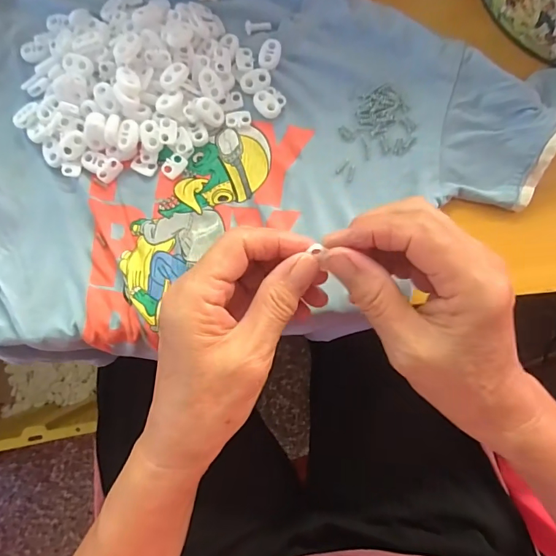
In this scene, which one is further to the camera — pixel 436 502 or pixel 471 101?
pixel 436 502

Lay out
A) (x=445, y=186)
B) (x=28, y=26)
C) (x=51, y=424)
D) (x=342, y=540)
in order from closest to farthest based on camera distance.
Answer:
(x=445, y=186) → (x=28, y=26) → (x=342, y=540) → (x=51, y=424)

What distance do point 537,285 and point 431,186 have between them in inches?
3.80

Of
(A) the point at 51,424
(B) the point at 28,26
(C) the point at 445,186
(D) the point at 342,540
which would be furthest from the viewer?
(A) the point at 51,424

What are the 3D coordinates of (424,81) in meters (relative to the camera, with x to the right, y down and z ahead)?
(0.104, -0.139, 0.298)

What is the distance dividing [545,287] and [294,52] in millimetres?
240

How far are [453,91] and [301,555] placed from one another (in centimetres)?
38.5

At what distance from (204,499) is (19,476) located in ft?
1.955

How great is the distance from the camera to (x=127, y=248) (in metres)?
0.294

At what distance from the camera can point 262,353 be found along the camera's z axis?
0.681 feet

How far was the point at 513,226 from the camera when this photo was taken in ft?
0.947

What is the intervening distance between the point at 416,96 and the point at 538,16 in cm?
8.8

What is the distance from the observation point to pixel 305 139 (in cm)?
30.2

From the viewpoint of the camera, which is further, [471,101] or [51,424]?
[51,424]

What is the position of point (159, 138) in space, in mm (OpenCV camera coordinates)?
(-83, -98, 294)

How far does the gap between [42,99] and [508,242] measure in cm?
34.6

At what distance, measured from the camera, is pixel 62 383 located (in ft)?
2.603

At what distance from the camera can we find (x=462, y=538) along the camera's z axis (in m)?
0.360

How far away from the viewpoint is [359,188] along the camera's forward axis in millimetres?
295

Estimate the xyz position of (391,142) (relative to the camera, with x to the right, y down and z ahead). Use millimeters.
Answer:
(80, -96, 297)

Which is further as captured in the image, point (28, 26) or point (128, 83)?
point (28, 26)

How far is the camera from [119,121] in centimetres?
29.4

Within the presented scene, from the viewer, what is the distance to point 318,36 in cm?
30.6
